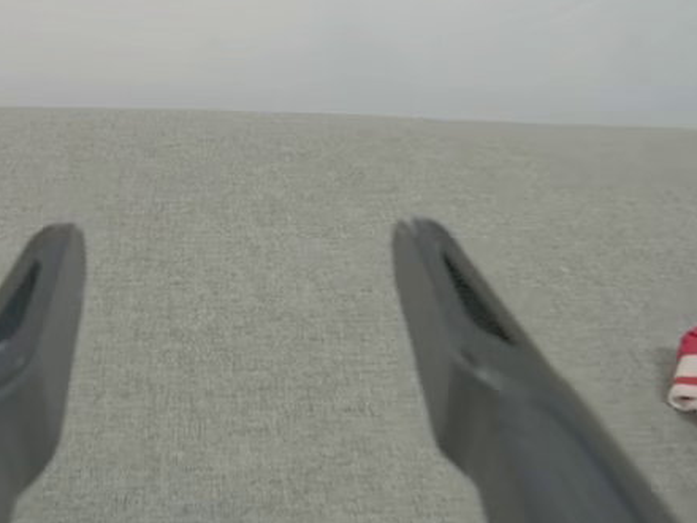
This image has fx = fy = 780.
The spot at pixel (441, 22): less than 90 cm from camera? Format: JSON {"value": true}
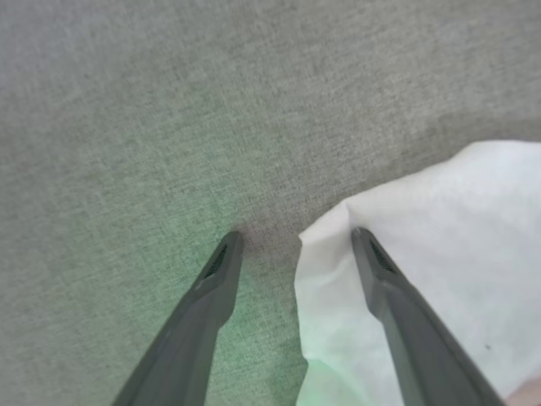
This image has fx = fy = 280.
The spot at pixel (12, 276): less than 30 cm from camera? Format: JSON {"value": true}
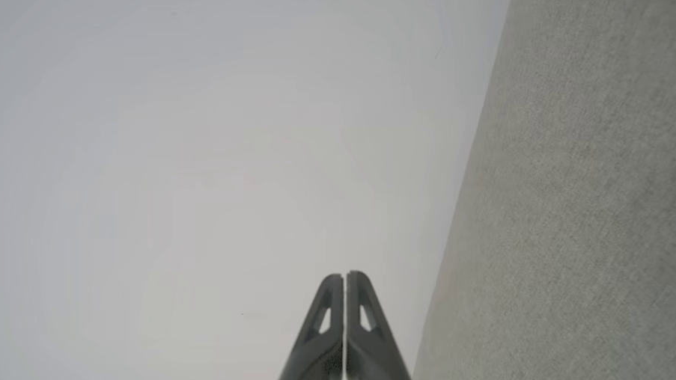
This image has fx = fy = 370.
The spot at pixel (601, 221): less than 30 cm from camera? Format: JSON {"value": true}
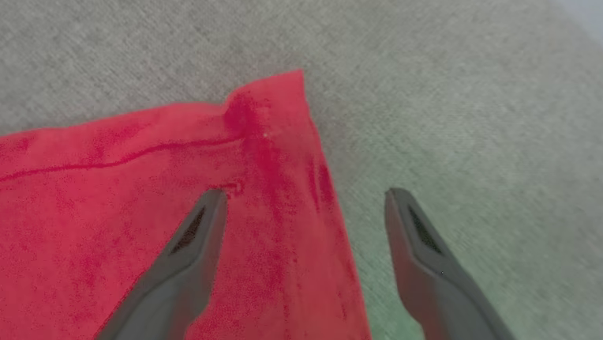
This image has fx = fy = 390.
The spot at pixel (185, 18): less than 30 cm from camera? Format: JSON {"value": true}
